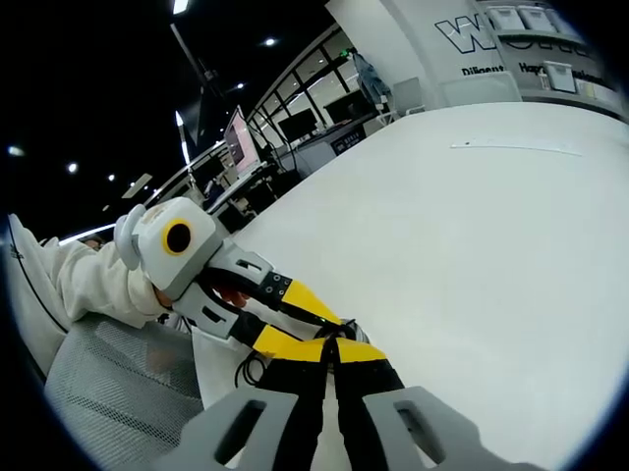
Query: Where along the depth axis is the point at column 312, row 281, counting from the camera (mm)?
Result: Approximately 235 millimeters
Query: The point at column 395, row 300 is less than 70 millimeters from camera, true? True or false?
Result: False
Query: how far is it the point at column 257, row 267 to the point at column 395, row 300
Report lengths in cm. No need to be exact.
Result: Approximately 11 centimeters
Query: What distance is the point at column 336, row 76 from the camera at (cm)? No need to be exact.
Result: Approximately 280 centimeters
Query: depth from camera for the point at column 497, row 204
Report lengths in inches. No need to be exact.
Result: Approximately 7 inches
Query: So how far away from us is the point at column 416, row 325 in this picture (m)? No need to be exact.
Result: Approximately 0.13 meters
